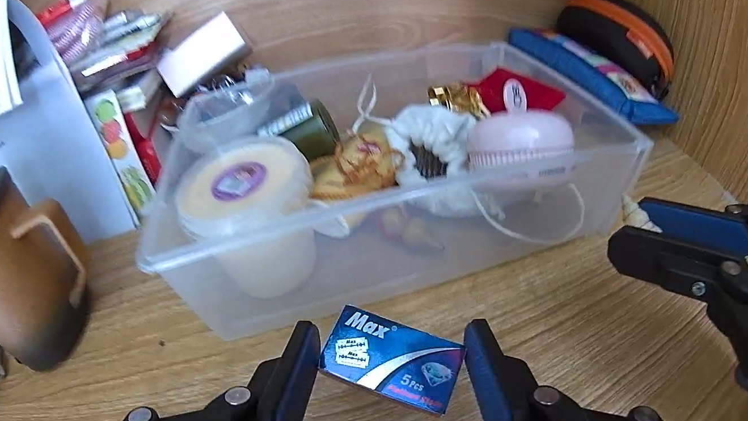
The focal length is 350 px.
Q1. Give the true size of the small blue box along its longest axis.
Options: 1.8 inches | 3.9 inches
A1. 1.8 inches

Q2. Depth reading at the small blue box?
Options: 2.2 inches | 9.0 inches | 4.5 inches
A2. 4.5 inches

